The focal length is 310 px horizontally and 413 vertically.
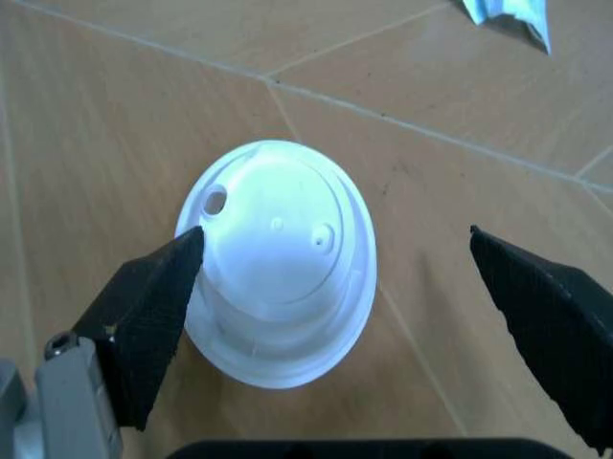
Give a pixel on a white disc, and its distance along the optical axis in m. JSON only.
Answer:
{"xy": [279, 263], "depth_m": 0.141}

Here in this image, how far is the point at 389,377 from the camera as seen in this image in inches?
5.34

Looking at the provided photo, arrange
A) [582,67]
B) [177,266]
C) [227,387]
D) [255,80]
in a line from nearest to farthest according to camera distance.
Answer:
[177,266] → [227,387] → [255,80] → [582,67]

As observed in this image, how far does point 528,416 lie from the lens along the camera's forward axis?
0.13 meters

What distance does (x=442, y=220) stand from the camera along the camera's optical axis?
17.2cm

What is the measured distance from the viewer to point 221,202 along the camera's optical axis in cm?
15.7

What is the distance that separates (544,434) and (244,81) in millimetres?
213

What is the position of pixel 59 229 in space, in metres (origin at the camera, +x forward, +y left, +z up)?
(0.151, 0.120, 0.001)

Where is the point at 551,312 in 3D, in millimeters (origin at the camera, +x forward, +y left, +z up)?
(82, -67, -16)

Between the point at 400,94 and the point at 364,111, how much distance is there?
0.102 ft

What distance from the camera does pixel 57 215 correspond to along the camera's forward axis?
0.503 ft

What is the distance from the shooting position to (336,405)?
0.424ft

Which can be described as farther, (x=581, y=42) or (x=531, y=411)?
(x=581, y=42)

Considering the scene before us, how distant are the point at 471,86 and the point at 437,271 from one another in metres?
0.12

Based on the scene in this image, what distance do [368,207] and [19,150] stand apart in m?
0.19

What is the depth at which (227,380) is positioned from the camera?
0.426ft

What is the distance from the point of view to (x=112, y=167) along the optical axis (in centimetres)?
16.7

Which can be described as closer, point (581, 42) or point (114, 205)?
point (114, 205)
